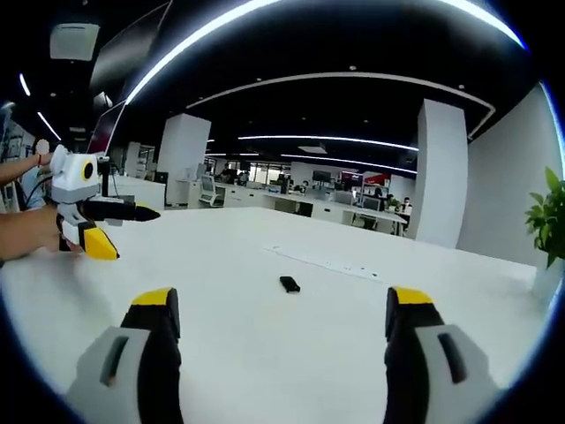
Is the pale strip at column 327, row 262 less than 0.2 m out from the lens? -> no
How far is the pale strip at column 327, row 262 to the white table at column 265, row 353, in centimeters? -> 26.6 cm
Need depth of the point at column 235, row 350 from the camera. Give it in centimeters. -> 12.4 cm
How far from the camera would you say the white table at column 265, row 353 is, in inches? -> 5.0 in
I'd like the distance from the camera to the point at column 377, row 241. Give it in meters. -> 0.599 m
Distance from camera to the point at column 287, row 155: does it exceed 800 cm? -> no
